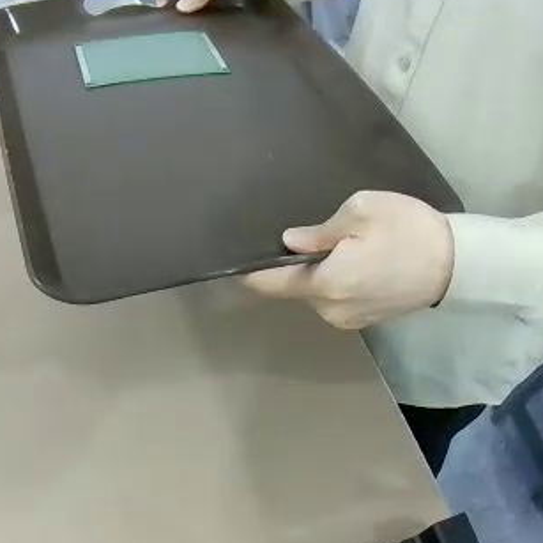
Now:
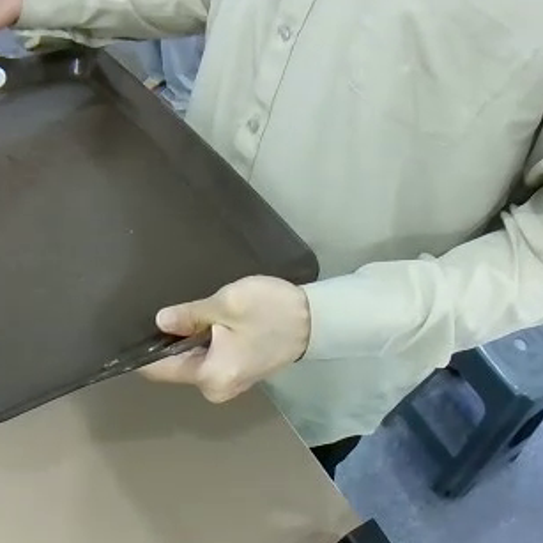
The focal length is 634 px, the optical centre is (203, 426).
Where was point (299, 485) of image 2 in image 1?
[391, 460]
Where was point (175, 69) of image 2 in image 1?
[324, 33]
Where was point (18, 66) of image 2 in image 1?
out of view
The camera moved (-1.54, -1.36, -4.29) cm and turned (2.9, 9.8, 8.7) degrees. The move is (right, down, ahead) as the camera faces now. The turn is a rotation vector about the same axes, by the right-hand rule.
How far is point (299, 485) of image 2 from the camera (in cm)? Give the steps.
Match in image 1: (391, 460)
Lens distortion: too large to triangulate
Depth ≈ 58.6 cm
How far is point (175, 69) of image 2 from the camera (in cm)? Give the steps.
Match in image 1: (324, 33)
Lens distortion: too large to triangulate
Depth ≈ 205.5 cm
